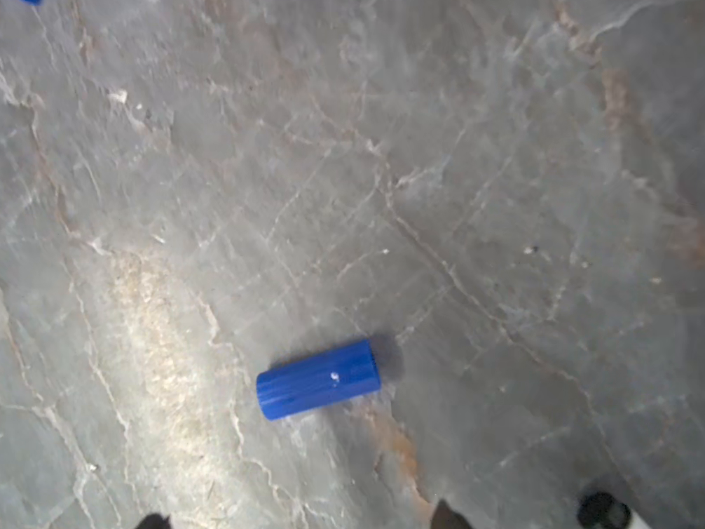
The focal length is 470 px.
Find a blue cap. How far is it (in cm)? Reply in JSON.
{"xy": [338, 376], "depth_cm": 13.2}
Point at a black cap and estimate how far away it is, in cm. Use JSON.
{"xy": [604, 516], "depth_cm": 12.4}
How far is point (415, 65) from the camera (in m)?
0.133
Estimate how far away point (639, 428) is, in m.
0.132
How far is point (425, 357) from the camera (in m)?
0.138
